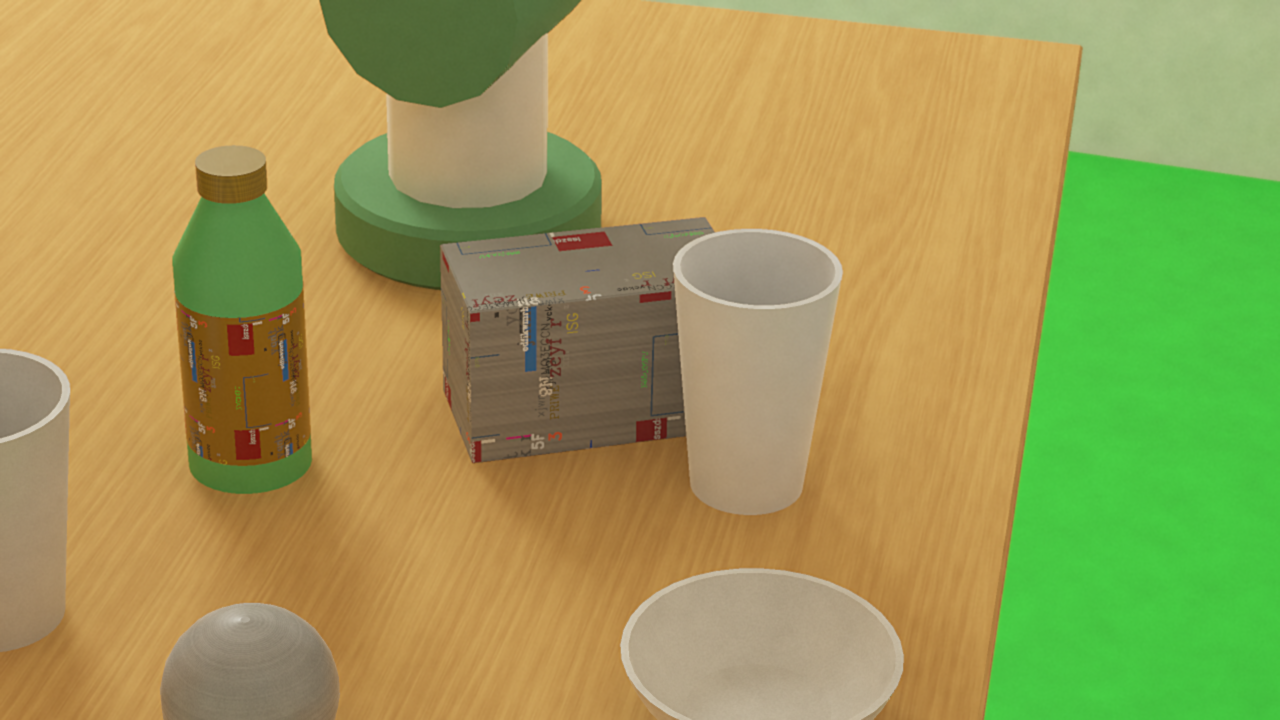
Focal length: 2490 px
Input: If I'm looking through this camera, how far away is the box at column 564, row 338?
Output: Approx. 111.7 cm
Input: Please report the distance between the lens and the bottle at column 241, row 331.
Output: Approx. 107.1 cm
Input: Could you estimate how far the cup at column 752, row 362 is from the camera?
Output: Approx. 105.8 cm
Input: Please determine whether the spot at pixel column 1002, row 18 is closer to the camera than the spot at pixel column 922, row 149. Write 1 for yes and 0 for no.
Output: 0
Input: Depth to the spot at pixel column 761, row 611, please.
Output: Approx. 101.4 cm
Input: camera to the spot at pixel column 392, row 338 distance pls
Output: Approx. 123.6 cm
Input: Is distance camera to the spot at pixel column 1193, row 356 smaller than 200 cm? Write 1 for yes and 0 for no.
Output: 0
